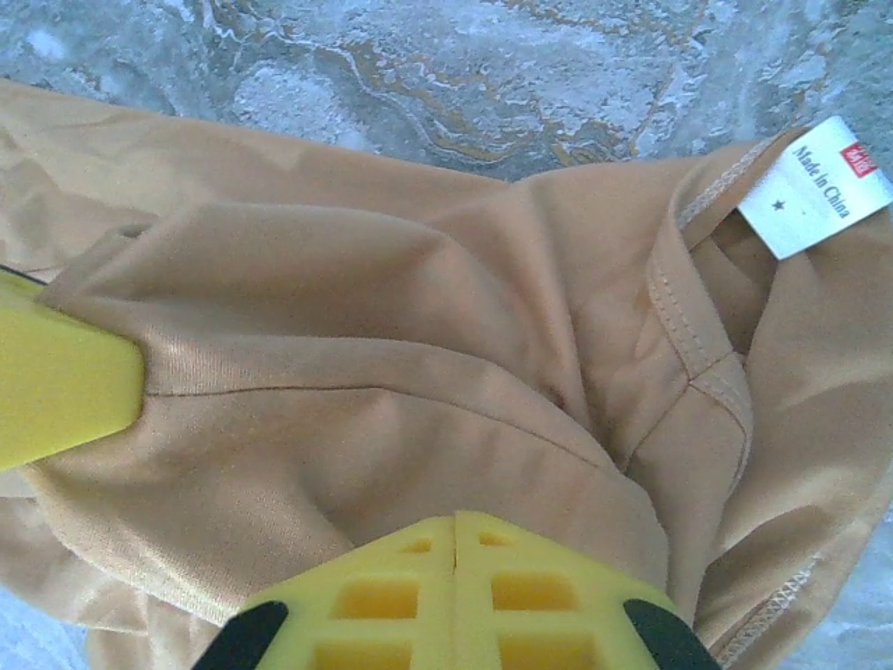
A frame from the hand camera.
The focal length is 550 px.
wrist camera vertical offset from the gripper axis to the small white label at (823, 184)
[mm] Roughly is fine.
48 mm up
camera to the small white label at (823, 184) distance pls
[mm] Roughly is fine.
135 mm
left or right of the gripper, the small white label at (823, 184)?
right
